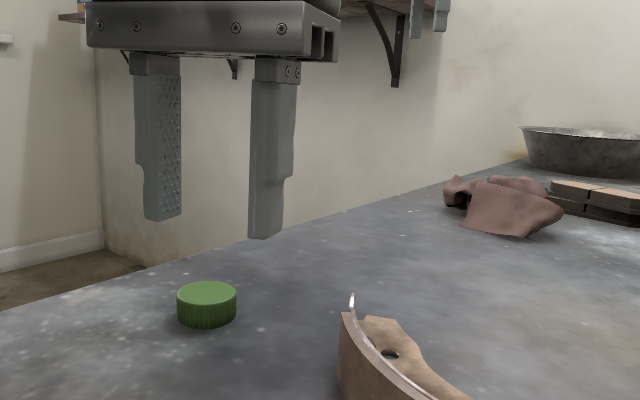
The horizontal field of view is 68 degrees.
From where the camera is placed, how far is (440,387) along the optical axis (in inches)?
7.02

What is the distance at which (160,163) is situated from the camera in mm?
240

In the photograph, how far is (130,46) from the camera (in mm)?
214

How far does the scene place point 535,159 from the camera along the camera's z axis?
89.6 centimetres

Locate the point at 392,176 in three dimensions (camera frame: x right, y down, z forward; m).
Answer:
(0.204, -0.066, 1.330)

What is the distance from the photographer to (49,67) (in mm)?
2042

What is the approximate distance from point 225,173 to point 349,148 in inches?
22.17

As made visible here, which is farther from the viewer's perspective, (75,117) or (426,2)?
(75,117)

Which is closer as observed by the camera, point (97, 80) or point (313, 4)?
point (313, 4)

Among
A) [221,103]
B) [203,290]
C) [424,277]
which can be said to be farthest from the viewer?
[221,103]

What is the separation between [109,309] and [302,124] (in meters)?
1.277

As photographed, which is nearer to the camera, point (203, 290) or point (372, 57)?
point (203, 290)

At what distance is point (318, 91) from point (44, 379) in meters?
1.315

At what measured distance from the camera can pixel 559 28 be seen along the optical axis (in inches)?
40.46

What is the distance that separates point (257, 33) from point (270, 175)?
62 millimetres

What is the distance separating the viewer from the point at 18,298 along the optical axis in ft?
5.924

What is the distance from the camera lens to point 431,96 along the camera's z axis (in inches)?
48.28

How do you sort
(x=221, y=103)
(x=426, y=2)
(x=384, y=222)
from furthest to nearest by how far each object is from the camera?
(x=221, y=103) > (x=426, y=2) > (x=384, y=222)

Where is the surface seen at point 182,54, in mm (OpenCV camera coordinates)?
(-69, -73, 236)

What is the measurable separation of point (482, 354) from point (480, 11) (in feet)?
3.522

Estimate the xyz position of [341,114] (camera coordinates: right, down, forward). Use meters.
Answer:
(0.064, -0.254, 1.403)

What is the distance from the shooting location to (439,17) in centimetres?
74.9

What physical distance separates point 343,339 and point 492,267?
0.201 meters
